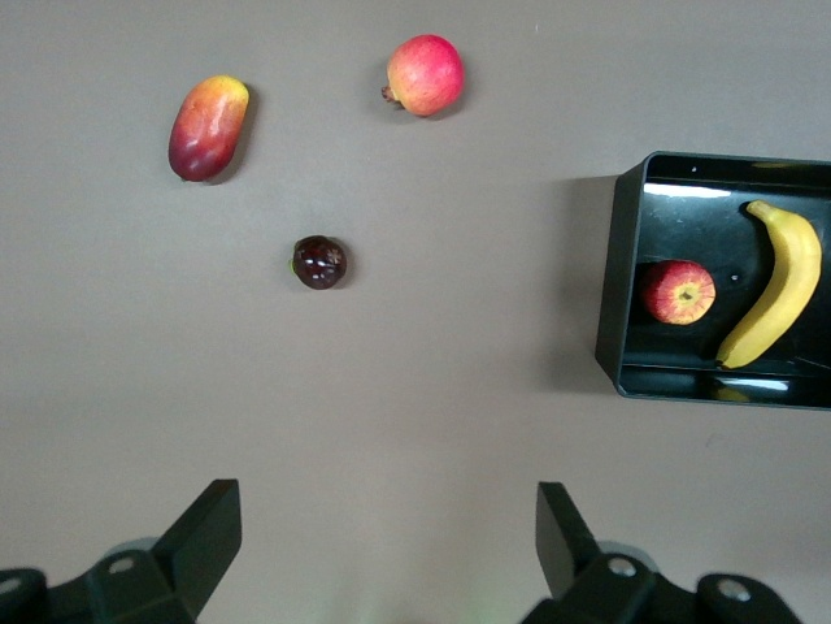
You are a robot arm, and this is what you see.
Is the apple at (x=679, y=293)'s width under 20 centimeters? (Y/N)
Y

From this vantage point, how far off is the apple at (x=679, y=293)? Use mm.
Approximately 526 millimeters.

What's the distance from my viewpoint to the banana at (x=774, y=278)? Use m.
0.561 meters from the camera.

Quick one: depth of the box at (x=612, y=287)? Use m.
It's 0.556 meters away.

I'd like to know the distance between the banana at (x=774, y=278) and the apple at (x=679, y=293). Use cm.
Somewhere around 13.2 centimeters.

